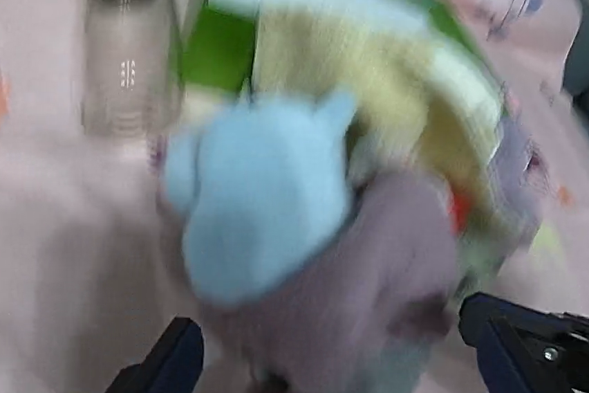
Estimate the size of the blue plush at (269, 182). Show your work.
Actual span ≈ 6.5 cm
Endpoints: (247, 102), (294, 271)
Span in pixels = √((294 - 247)² + (271 - 102)²) = 175 px
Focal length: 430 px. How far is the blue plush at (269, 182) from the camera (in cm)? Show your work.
Distance from the camera = focal length · actual span / span in pixels = 430 · 6.5 / 175 = 16.0 cm
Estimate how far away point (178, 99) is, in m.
0.246
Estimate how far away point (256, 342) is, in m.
0.156
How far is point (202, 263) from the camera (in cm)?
14.7
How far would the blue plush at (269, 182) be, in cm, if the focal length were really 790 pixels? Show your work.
Distance from the camera = focal length · actual span / span in pixels = 790 · 6.5 / 175 = 29.3 cm
